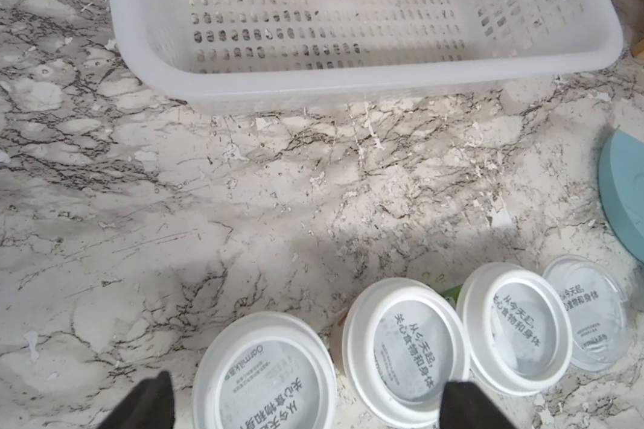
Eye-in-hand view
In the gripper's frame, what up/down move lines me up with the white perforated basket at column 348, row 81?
29 mm up.

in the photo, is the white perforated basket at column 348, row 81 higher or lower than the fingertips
Higher.

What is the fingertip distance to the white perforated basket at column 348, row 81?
158 mm.

